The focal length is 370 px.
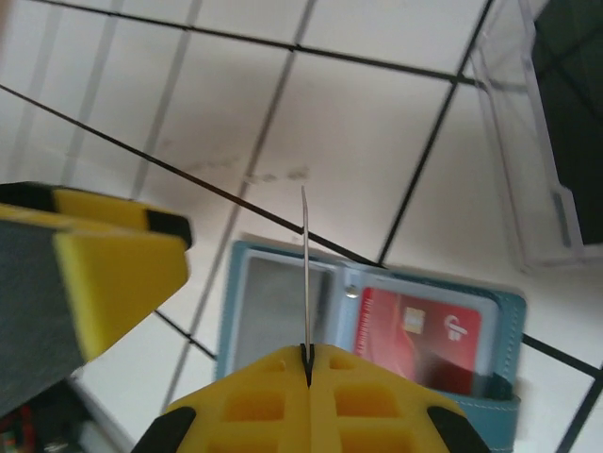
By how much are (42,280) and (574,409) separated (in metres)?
0.193

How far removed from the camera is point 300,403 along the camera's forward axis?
0.064m

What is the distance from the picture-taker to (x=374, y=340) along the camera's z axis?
180 millimetres

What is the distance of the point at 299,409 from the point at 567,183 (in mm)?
153

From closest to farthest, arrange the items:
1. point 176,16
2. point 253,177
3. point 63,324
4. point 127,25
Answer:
point 63,324, point 253,177, point 176,16, point 127,25

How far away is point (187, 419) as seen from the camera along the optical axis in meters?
0.060

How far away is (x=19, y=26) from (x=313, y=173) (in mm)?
416

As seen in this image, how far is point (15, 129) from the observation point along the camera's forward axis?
39.7 centimetres

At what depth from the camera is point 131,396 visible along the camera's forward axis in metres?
0.280

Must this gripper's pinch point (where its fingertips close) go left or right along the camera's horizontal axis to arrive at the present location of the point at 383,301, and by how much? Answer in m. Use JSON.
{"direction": "right", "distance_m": 0.038}

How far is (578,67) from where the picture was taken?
0.155 metres

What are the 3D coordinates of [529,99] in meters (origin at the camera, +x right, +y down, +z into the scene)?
(0.101, -0.058, 0.163)

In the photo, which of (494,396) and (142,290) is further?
(494,396)

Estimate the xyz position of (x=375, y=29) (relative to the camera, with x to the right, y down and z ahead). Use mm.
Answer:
(40, -109, 201)

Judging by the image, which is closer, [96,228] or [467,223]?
[96,228]

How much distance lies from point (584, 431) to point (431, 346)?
64 millimetres

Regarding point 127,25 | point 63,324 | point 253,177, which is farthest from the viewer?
point 127,25

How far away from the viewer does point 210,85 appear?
258 mm

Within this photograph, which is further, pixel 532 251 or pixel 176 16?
pixel 176 16

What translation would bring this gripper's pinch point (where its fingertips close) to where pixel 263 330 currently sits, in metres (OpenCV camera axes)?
(-0.024, 0.023, 0.120)

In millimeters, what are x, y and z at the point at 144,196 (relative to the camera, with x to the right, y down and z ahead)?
(-120, -26, 286)

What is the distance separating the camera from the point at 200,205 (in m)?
0.256

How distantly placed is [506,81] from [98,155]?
0.308 meters

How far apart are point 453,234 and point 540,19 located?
0.101 metres

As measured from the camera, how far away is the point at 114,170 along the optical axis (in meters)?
0.306

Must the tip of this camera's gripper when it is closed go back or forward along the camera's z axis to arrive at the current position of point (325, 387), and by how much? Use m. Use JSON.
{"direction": "back", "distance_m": 0.024}

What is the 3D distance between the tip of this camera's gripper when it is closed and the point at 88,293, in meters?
0.060
